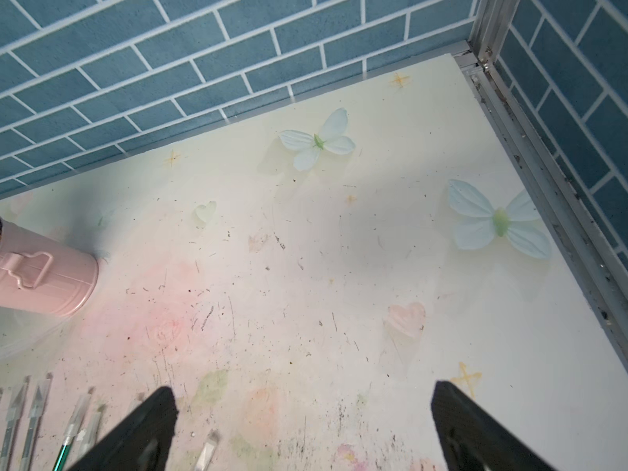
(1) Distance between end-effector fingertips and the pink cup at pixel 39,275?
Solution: 386 millimeters.
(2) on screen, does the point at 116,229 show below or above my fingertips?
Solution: Above.
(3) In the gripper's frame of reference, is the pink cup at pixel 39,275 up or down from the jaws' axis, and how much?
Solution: Down: 87 millimeters.
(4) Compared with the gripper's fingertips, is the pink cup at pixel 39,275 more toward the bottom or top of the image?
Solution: Top.
